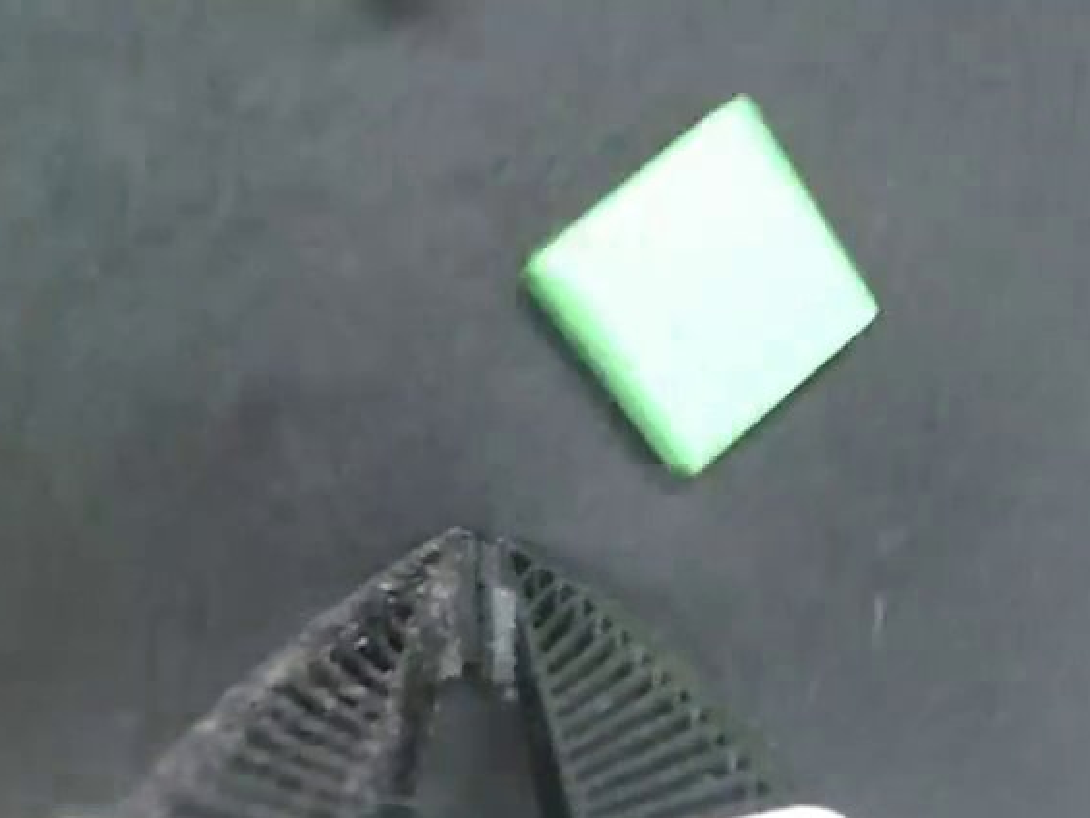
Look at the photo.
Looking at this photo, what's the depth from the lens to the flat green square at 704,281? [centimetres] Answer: 12.4 cm
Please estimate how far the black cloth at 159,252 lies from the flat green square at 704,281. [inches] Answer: 2.9 in
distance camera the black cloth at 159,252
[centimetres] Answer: 11.1 cm
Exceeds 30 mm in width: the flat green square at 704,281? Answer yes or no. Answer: yes
